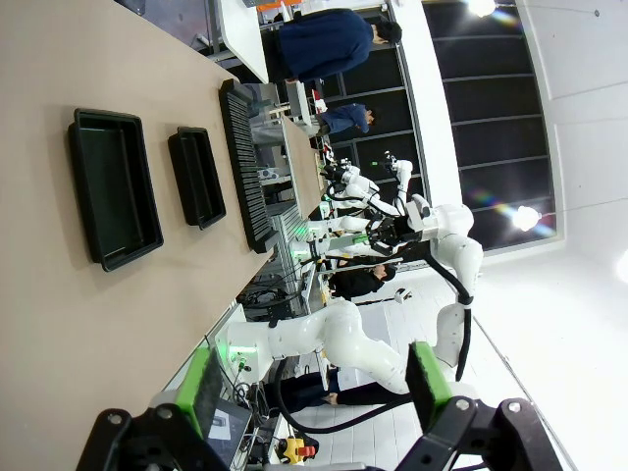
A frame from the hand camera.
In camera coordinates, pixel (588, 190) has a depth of 3.665 m.
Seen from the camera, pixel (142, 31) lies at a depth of 0.496 m.
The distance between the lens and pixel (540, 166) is 4.529 m.
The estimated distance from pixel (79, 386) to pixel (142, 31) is 0.561 m.
